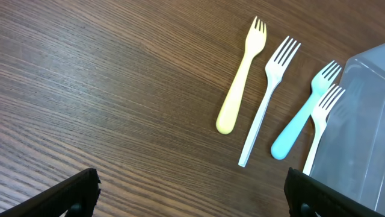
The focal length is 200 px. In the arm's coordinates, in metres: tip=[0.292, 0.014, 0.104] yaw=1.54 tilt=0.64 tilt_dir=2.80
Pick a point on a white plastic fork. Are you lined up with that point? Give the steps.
White plastic fork: pixel (265, 102)
Where the gripper would land if lowered straight down: (166, 156)
Gap right in the image ≈ 0.121 m
Gap up in the image ≈ 0.064 m
Image right, in the arm's axes = (cos(yaw), sin(yaw)) = (cos(1.54), sin(1.54)) = (0.031, 1.000)
Image up, in the arm's axes = (-sin(yaw), cos(yaw)) = (-1.000, 0.031)
Move = gap right × image right + gap up × image up = 0.121 × (0.031, 1.000) + 0.064 × (-1.000, 0.031) = (-0.060, 0.123) m
Goal = tip + move = (0.292, 0.014) + (-0.060, 0.123) = (0.232, 0.137) m
Length of the move = √((-0.060)² + 0.123²) = 0.137 m
Lined up (within 0.02 m)? 0.137 ≥ 0.02, so no
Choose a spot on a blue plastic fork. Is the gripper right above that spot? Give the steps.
Blue plastic fork: pixel (301, 123)
Where the gripper would land if lowered straight down: (166, 156)
Gap right in the image ≈ 0.169 m
Gap up in the image ≈ 0.039 m
Image right, in the arm's axes = (cos(yaw), sin(yaw)) = (cos(1.54), sin(1.54)) = (0.031, 1.000)
Image up, in the arm's axes = (-sin(yaw), cos(yaw)) = (-1.000, 0.031)
Move = gap right × image right + gap up × image up = 0.169 × (0.031, 1.000) + 0.039 × (-1.000, 0.031) = (-0.034, 0.170) m
Goal = tip + move = (0.292, 0.014) + (-0.034, 0.170) = (0.258, 0.184) m
Length of the move = √((-0.034)² + 0.170²) = 0.173 m
Lined up (within 0.02 m)? 0.173 ≥ 0.02, so no
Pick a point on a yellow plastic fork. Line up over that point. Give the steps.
Yellow plastic fork: pixel (240, 85)
Where the gripper would land if lowered straight down: (166, 156)
Gap right in the image ≈ 0.085 m
Gap up in the image ≈ 0.083 m
Image right, in the arm's axes = (cos(yaw), sin(yaw)) = (cos(1.54), sin(1.54)) = (0.031, 1.000)
Image up, in the arm's axes = (-sin(yaw), cos(yaw)) = (-1.000, 0.031)
Move = gap right × image right + gap up × image up = 0.085 × (0.031, 1.000) + 0.083 × (-1.000, 0.031) = (-0.080, 0.088) m
Goal = tip + move = (0.292, 0.014) + (-0.080, 0.088) = (0.212, 0.102) m
Length of the move = √((-0.080)² + 0.088²) = 0.119 m
Lined up to begin with (within 0.02 m)? 0.119 ≥ 0.02, so no
